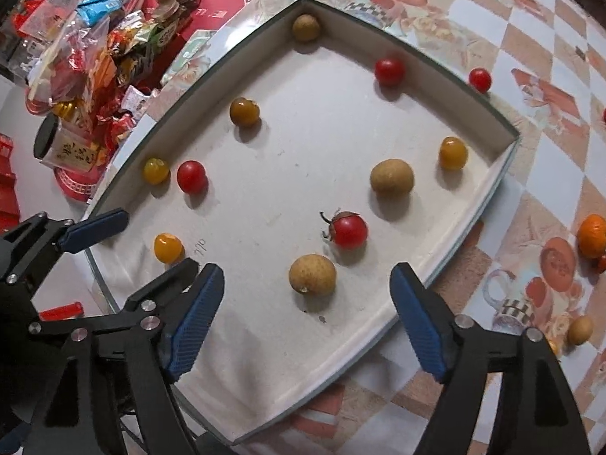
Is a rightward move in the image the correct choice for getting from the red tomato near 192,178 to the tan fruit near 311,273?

yes

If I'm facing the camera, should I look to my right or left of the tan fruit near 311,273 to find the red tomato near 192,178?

right

